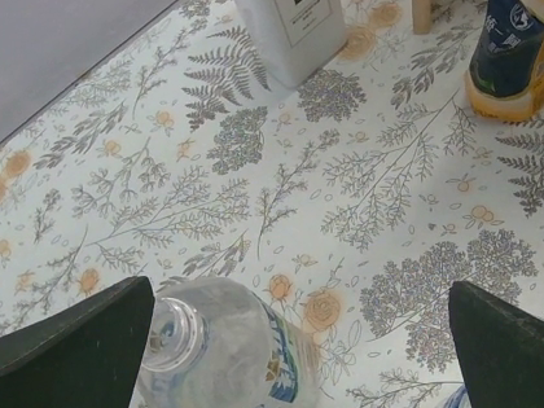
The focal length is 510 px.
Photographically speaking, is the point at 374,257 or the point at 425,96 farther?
the point at 425,96

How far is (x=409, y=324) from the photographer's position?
1.183 ft

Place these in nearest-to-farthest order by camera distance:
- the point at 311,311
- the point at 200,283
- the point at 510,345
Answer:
the point at 510,345, the point at 200,283, the point at 311,311

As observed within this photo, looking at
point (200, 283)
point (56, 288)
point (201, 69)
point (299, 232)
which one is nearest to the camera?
point (200, 283)

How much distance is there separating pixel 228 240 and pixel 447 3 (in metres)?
0.294

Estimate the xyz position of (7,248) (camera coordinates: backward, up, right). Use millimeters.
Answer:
(-490, -42, -249)

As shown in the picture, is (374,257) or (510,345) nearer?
(510,345)

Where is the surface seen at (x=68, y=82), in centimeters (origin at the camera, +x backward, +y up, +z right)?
(-56.9, 13.1, -22.0)

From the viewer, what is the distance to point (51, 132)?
53.3cm

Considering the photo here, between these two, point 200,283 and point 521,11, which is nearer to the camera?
point 200,283

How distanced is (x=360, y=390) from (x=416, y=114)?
0.230 m

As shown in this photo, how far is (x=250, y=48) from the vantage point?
0.506 metres

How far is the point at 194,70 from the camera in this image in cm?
51.4

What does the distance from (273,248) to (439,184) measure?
14.2 cm

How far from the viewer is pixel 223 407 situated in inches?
9.14

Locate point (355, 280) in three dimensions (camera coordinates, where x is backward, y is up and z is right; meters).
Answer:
(-0.385, -0.059, 0.064)

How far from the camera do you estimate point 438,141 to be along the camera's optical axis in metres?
0.412

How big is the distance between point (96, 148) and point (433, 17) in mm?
342

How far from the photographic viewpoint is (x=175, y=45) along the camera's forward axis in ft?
1.753

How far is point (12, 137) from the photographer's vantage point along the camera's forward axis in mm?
548

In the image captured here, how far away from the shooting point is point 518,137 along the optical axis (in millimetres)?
395

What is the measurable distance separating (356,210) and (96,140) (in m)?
0.270

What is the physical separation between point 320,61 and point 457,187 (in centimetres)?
17.1
